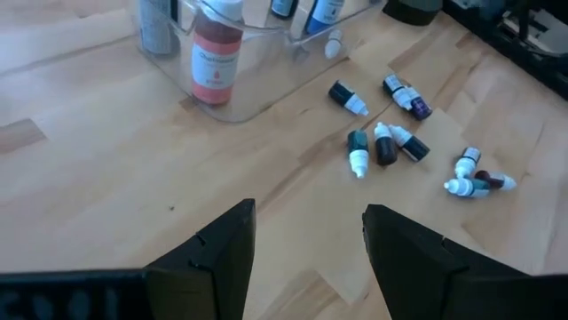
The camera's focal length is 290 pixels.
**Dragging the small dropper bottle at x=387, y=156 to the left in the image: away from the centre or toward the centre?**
toward the centre

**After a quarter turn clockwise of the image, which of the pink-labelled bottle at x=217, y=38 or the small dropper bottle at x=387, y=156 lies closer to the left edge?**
the small dropper bottle

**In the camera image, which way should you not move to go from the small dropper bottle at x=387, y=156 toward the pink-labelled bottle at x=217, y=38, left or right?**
right

